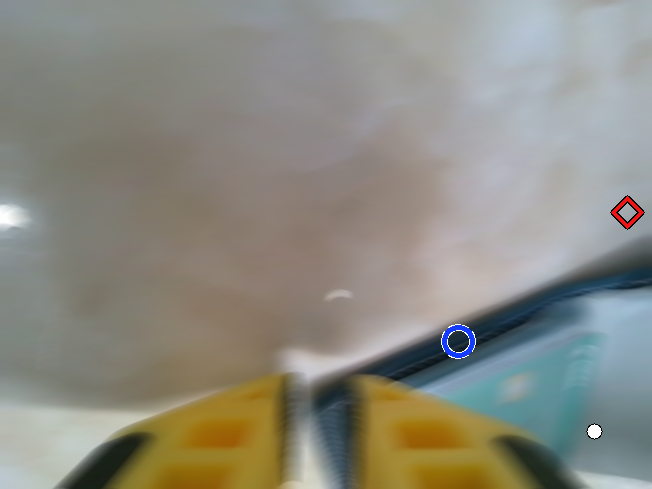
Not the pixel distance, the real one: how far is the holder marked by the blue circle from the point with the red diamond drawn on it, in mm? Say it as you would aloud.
sixty-one millimetres
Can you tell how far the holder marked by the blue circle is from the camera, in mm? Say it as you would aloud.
one hundred ten millimetres
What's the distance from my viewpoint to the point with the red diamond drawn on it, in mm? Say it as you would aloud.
one hundred thirteen millimetres
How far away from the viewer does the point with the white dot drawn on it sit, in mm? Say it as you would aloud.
one hundred thirty-nine millimetres
